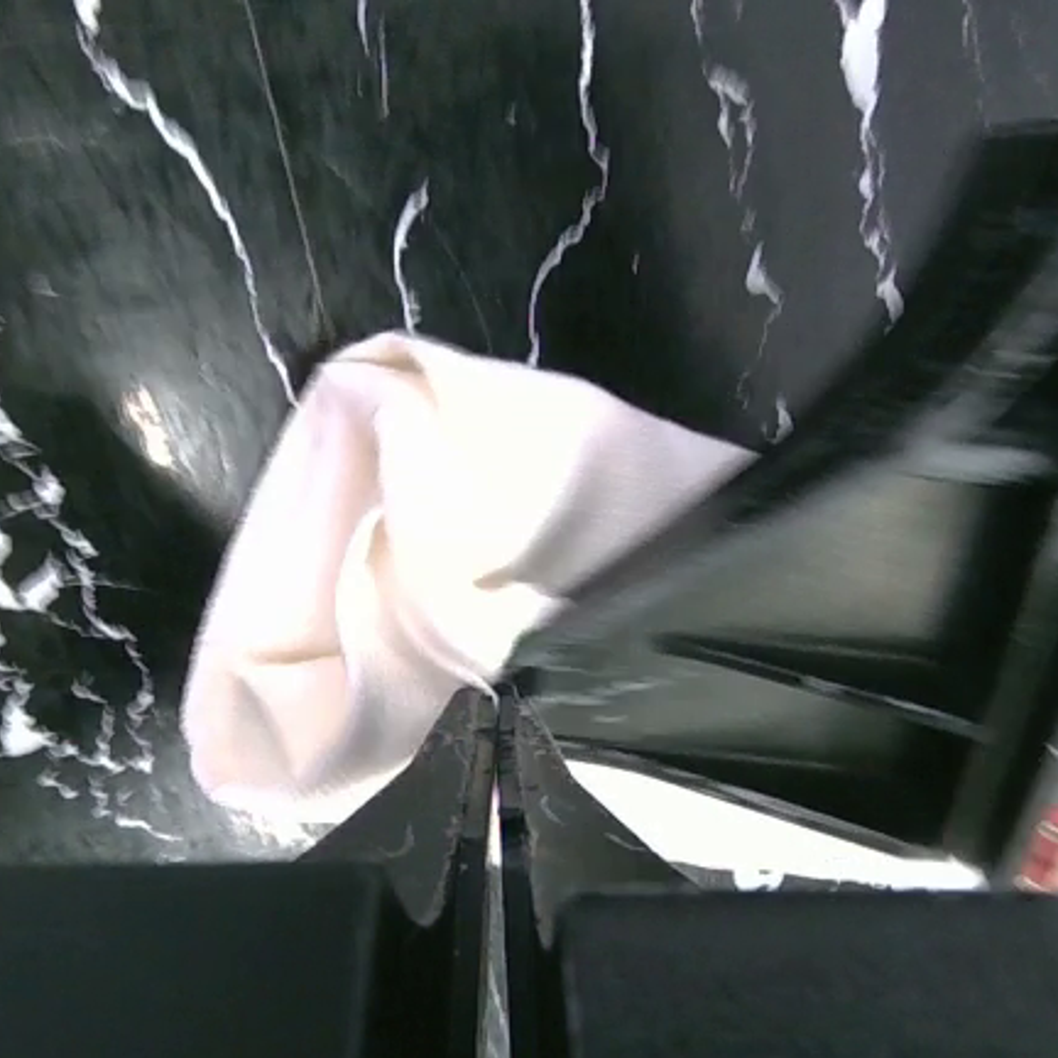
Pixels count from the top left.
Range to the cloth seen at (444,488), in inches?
It's about 6.0 inches away.
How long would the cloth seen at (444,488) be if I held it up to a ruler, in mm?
Estimated 86 millimetres.
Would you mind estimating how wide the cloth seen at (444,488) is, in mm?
53 millimetres, roughly.
